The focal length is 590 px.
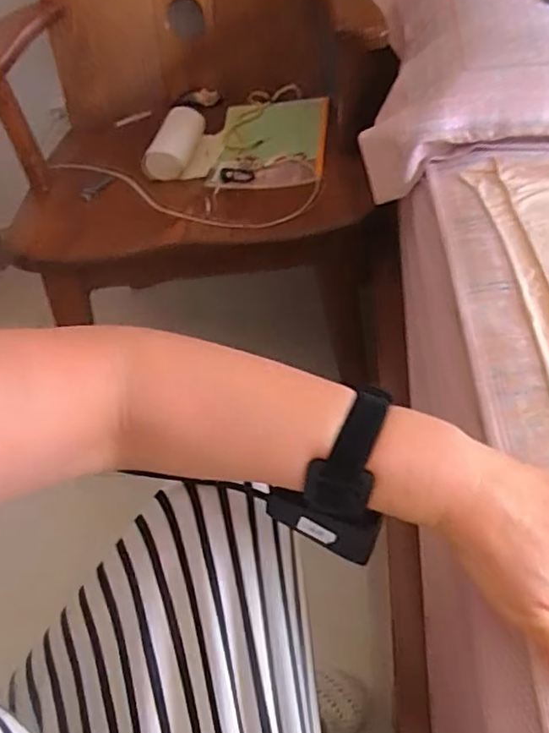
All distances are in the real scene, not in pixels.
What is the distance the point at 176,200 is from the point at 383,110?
328mm

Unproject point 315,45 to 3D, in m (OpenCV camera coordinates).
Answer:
(0.069, -0.534, 0.995)

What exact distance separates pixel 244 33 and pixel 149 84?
0.221m

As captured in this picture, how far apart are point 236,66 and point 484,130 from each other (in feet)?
1.955

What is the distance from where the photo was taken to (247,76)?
3.575 feet

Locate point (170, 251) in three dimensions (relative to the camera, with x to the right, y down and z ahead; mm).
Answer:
(-148, -162, 840)

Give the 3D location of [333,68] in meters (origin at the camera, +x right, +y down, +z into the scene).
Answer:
(0.099, -0.498, 1.001)

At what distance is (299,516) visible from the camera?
1.173ft

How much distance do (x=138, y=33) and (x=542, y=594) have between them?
1259 mm

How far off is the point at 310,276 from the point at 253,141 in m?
0.298

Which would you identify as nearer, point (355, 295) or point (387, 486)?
point (387, 486)

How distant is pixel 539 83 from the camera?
0.654m

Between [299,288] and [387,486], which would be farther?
[299,288]

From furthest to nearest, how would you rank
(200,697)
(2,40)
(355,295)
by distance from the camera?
(2,40)
(355,295)
(200,697)

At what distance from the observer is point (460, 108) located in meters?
0.654

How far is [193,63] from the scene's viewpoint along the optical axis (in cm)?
111.1

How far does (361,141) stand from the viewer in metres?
0.705

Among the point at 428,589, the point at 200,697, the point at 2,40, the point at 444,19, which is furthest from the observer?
the point at 2,40

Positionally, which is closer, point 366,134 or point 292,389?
point 292,389

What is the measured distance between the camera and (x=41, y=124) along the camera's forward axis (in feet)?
4.385

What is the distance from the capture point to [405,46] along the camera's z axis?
2.687ft

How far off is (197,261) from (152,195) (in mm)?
141

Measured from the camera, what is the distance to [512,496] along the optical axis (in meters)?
0.314
